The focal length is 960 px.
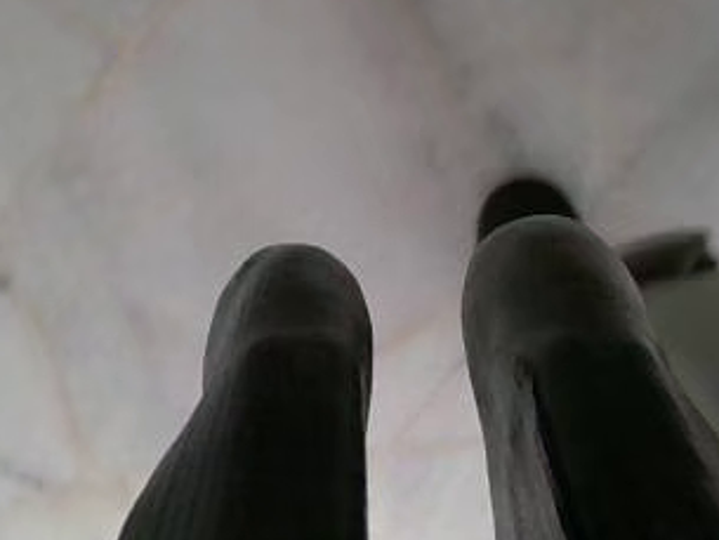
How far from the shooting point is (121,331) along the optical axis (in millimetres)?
654

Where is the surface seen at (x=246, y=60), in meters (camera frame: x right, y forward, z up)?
(-0.074, 0.622, 0.136)

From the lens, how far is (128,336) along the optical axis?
654mm

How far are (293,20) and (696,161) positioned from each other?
268 millimetres

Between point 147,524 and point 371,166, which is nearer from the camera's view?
point 147,524

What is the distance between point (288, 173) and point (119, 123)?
0.387 ft

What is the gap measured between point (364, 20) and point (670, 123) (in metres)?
0.202

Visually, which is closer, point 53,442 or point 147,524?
point 147,524

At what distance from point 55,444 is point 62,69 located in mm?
255

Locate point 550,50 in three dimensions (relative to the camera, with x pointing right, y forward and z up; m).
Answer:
(0.118, 0.603, 0.137)

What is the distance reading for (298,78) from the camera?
0.619 meters

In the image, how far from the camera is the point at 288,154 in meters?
0.626

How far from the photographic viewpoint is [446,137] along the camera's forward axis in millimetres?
614

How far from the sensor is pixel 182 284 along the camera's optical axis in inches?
25.39

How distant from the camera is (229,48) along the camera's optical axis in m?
0.622

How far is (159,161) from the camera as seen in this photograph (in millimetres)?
636

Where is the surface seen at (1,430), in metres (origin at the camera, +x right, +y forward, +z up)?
(-0.249, 0.674, -0.111)

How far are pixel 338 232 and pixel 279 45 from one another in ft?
0.411

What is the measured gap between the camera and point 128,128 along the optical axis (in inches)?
25.04

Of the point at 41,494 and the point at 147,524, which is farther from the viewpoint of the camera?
the point at 41,494

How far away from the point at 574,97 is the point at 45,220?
0.356m
